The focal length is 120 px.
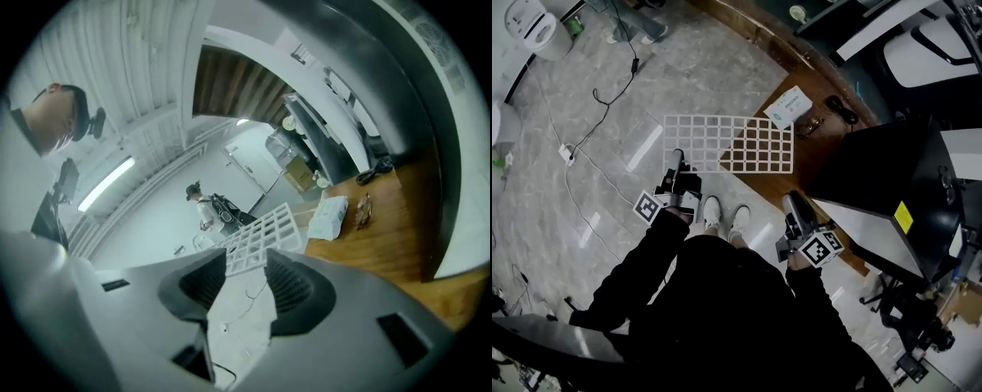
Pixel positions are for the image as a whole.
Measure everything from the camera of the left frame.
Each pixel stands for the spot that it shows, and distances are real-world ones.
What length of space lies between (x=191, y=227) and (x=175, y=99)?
260.6 centimetres

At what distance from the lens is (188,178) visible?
2832 mm

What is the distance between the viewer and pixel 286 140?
74.96 inches

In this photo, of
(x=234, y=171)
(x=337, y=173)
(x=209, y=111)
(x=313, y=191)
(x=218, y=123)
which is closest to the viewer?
(x=337, y=173)

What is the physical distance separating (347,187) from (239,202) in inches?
110.02

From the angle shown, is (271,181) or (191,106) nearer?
(191,106)

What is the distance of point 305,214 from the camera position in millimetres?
1367

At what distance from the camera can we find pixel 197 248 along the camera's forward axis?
2.327 meters

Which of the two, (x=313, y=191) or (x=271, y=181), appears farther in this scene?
(x=271, y=181)

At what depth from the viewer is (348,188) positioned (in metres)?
0.407

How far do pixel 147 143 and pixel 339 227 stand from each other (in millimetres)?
2724

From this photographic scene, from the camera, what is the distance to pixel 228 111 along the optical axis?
6.932ft

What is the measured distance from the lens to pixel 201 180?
116.22 inches

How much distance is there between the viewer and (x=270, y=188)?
3635 millimetres

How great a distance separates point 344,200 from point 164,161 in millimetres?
3279

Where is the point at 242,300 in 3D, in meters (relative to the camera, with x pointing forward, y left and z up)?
(1.251, 0.017, -1.415)

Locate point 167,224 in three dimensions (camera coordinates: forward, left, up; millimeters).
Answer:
(2365, 1758, -675)
